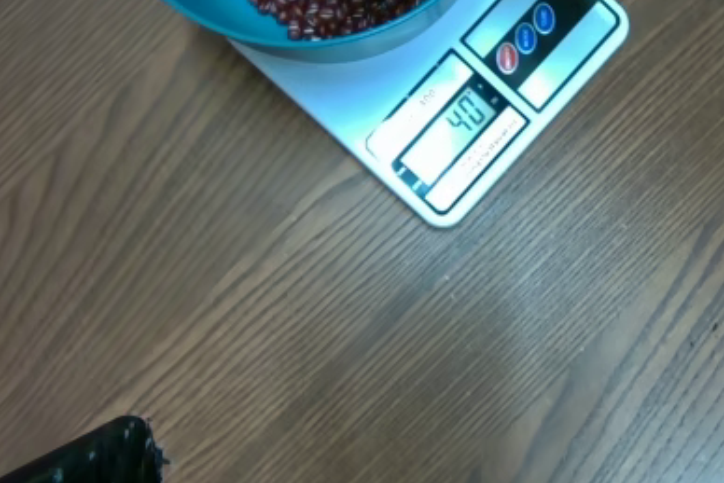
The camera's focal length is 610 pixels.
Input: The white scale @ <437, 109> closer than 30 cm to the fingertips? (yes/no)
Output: yes
